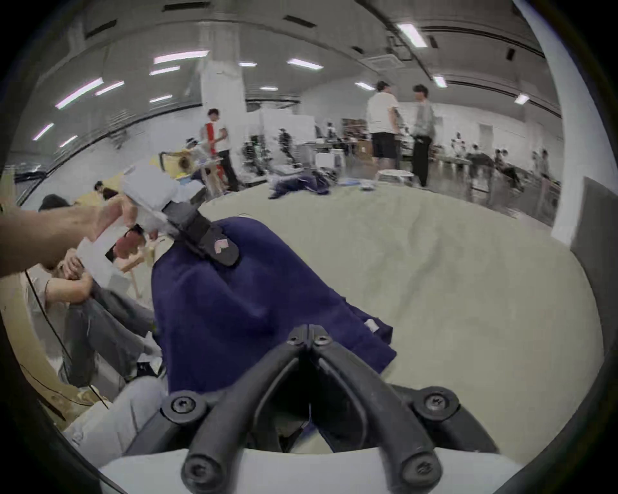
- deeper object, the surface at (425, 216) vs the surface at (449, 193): surface at (449, 193)
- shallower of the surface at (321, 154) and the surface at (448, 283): surface at (448, 283)
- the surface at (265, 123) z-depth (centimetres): 422.3
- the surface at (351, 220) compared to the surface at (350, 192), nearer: surface at (351, 220)
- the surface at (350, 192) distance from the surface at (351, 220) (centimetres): 33.9
